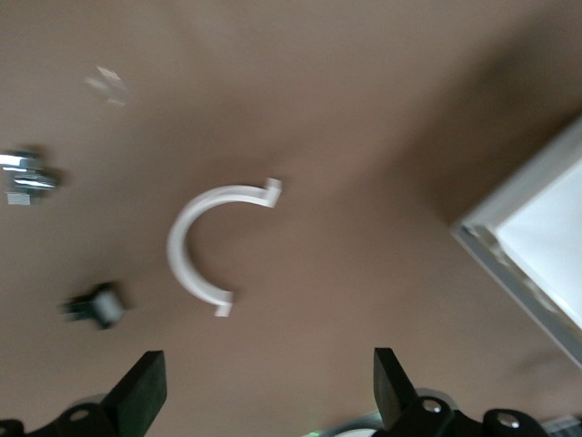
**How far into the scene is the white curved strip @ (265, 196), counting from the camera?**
Depth: 40 centimetres.

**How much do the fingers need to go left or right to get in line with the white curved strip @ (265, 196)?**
That's 2 centimetres to the left.

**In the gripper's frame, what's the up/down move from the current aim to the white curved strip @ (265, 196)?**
Offset is 7 centimetres up.

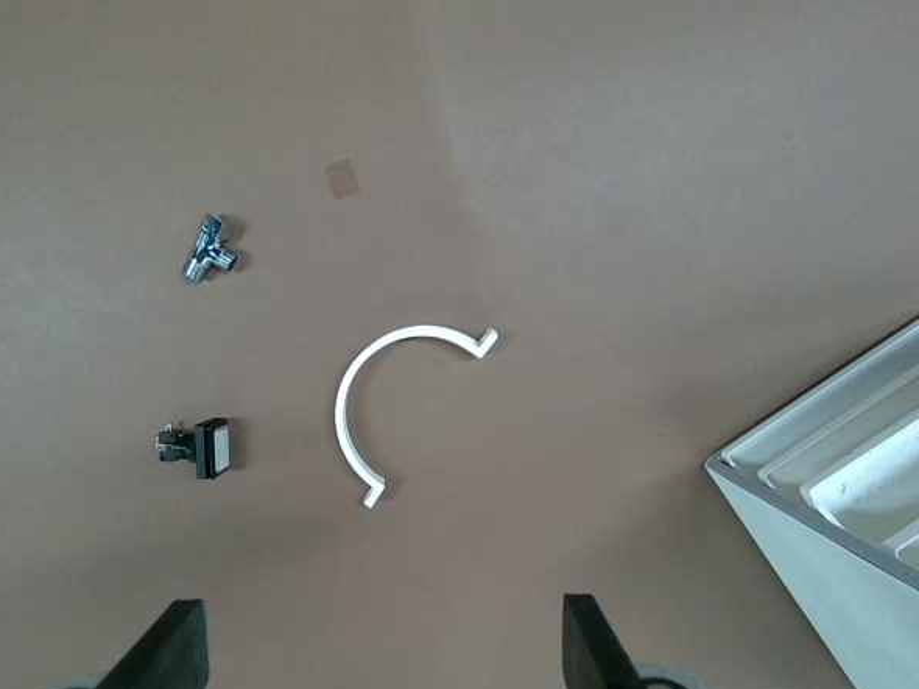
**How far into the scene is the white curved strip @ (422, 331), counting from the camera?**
Depth: 54 centimetres.

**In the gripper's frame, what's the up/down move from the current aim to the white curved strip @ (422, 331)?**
Offset is 7 centimetres up.

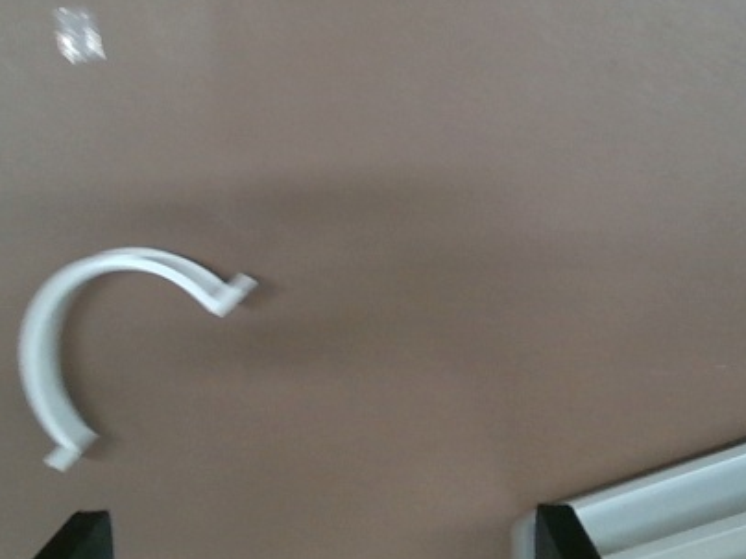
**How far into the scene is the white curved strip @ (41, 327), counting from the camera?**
Depth: 48 centimetres.

